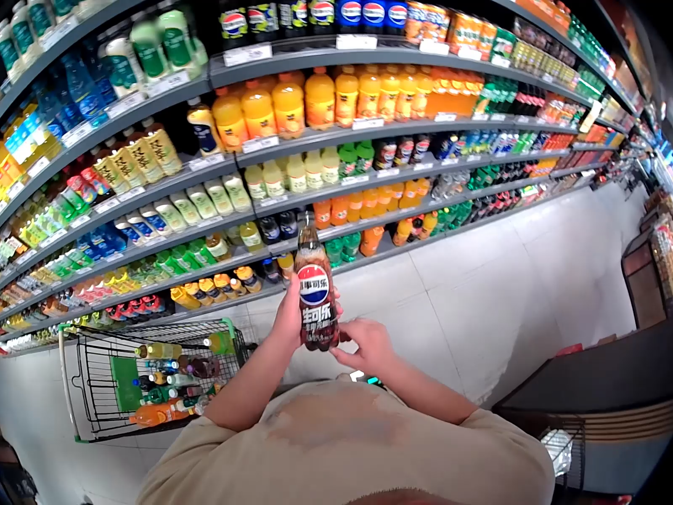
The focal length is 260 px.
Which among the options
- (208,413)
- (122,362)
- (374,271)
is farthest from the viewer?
(374,271)

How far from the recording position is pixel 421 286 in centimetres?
169.4

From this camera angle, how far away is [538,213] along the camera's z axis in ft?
6.606

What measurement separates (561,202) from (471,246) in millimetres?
1771

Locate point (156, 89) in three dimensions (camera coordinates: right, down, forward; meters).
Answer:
(-0.383, -0.360, 0.375)

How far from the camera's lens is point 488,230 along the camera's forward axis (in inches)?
69.80

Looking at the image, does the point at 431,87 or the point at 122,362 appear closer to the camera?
the point at 431,87

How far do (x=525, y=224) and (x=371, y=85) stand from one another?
2.116 metres

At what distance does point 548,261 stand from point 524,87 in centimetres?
197.6

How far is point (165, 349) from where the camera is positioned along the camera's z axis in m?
0.926

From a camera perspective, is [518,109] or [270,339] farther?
[518,109]

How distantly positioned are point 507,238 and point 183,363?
232.3 centimetres

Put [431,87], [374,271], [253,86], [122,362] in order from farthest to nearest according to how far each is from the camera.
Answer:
[374,271], [122,362], [431,87], [253,86]

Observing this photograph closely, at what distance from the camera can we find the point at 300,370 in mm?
1396

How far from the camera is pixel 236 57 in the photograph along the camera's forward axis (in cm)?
40.6

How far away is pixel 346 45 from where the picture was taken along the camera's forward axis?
0.466m

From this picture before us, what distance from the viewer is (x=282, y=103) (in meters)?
0.591

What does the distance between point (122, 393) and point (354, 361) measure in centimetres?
108.4

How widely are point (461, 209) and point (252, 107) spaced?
142.3 centimetres

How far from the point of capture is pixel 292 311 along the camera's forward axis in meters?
0.413

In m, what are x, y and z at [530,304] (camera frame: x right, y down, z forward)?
(1.642, 0.430, 1.699)

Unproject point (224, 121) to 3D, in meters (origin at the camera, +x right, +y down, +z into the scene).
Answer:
(-0.289, -0.345, 0.569)

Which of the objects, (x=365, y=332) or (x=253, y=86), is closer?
(x=365, y=332)
